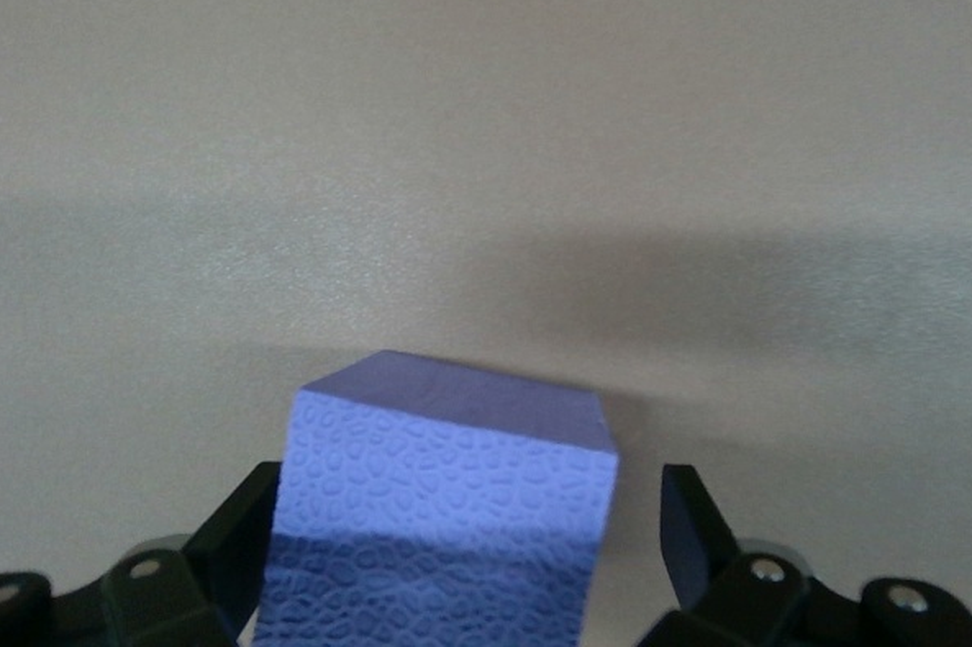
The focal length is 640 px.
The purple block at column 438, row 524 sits 5.3 centimeters from the gripper's fingertips.
